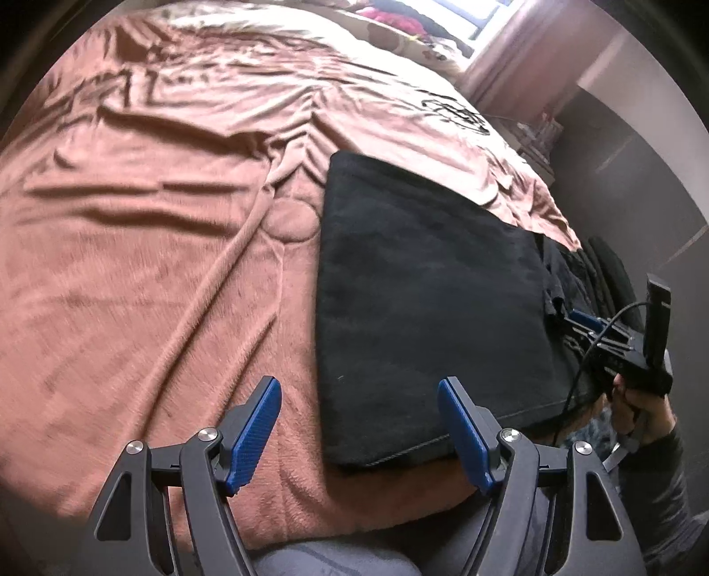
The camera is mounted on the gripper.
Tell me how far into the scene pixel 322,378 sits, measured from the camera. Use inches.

~5.9 in.

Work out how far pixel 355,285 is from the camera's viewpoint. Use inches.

~7.5 in.

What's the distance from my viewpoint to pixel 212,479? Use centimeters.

~5.3 cm.

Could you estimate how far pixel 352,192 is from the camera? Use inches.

~9.3 in.

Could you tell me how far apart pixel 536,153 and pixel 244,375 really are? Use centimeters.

~189.7 cm.

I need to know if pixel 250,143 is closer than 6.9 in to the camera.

No.

